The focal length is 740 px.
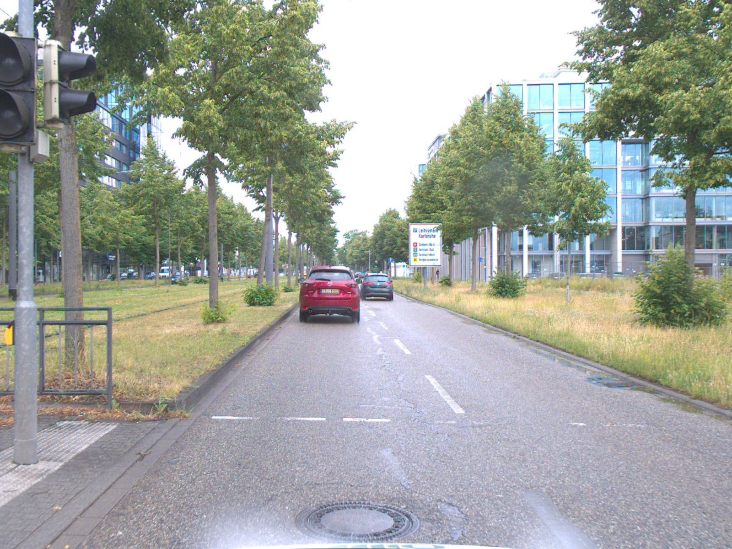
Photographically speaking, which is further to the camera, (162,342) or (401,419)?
(162,342)

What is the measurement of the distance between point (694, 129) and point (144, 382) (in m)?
14.5

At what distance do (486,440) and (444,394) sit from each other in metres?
2.60

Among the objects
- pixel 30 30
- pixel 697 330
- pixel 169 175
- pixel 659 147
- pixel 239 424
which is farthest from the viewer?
pixel 169 175

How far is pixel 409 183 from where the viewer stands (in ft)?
192

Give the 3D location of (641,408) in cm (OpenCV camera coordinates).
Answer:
(322, 149, 873)

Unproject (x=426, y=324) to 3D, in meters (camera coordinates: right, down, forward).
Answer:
(1.76, 1.39, 21.61)

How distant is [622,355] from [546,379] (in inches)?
104

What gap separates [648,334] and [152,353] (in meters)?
9.47

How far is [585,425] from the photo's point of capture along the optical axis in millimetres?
7562

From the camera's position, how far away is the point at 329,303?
69.2ft

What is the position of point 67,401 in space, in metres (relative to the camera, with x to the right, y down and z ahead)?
(-3.10, 1.26, 7.61)

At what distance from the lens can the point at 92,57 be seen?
5613mm

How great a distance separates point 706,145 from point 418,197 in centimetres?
4186

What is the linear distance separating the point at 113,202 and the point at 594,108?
119 ft

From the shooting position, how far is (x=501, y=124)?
1500 inches

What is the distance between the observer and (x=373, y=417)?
7821 millimetres

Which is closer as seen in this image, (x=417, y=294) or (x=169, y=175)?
(x=417, y=294)

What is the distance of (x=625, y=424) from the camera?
7643 mm

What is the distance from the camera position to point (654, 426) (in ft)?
25.1

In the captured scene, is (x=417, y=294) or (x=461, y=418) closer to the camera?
(x=461, y=418)

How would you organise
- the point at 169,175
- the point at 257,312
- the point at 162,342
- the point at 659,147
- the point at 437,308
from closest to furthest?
the point at 162,342 → the point at 659,147 → the point at 257,312 → the point at 437,308 → the point at 169,175

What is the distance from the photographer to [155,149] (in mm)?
57161
